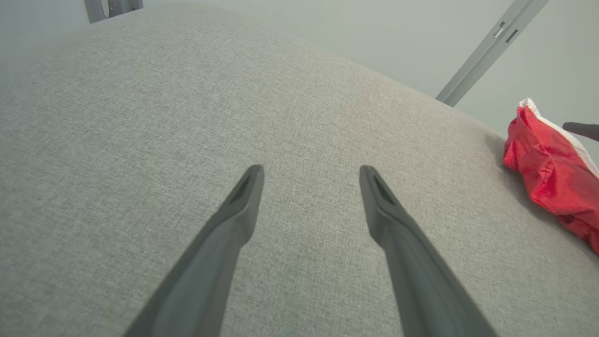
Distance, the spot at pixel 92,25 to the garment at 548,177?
That's roughly 544 mm.
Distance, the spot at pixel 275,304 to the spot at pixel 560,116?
That's roughly 973 mm.
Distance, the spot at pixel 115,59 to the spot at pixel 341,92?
That's roughly 238 mm.
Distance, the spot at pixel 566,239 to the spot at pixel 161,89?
That's roughly 443 mm.
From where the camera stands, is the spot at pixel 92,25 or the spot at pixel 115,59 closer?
It looks like the spot at pixel 115,59 is nearer.
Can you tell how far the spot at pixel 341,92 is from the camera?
I'd estimate 290 mm.
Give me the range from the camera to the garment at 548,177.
About 243 mm from the camera.
